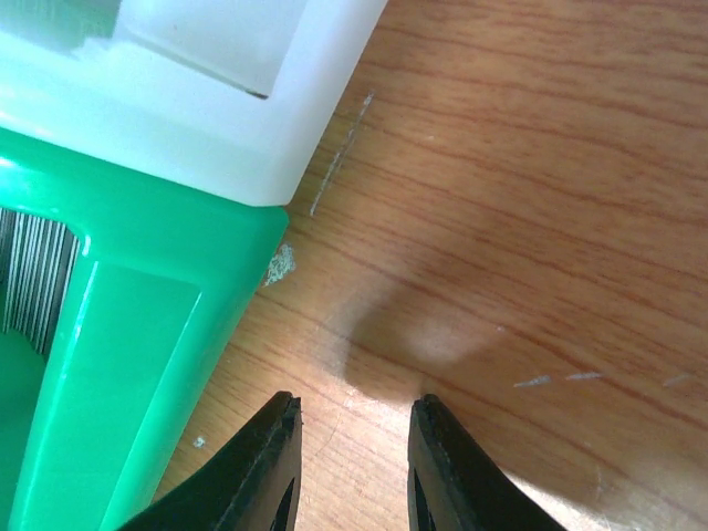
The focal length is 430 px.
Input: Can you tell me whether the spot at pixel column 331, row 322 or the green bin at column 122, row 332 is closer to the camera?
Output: green bin at column 122, row 332
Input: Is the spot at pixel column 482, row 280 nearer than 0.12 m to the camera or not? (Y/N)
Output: Y.
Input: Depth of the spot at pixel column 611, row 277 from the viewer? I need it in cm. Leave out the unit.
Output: 7.4
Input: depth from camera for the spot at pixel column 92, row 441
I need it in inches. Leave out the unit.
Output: 3.3
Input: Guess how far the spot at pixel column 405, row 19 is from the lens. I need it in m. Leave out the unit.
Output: 0.081
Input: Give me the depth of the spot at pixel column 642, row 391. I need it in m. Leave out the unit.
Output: 0.075
